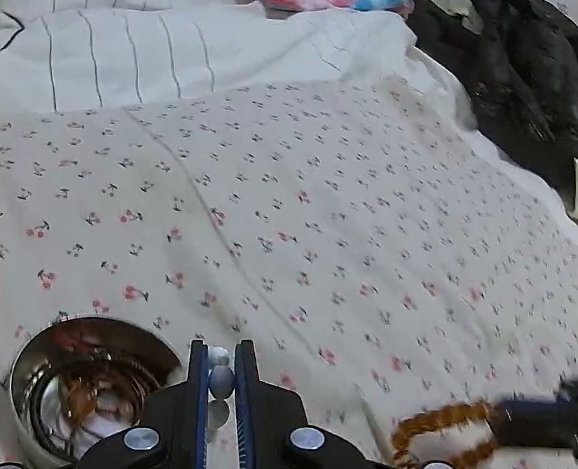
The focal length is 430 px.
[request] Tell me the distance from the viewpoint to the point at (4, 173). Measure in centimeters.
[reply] 30.9
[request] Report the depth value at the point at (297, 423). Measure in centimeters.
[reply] 8.9
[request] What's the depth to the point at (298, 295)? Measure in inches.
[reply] 13.9
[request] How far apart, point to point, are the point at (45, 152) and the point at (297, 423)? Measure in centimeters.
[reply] 36.6
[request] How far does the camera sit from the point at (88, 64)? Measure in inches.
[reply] 18.0
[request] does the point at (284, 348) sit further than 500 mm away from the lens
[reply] No
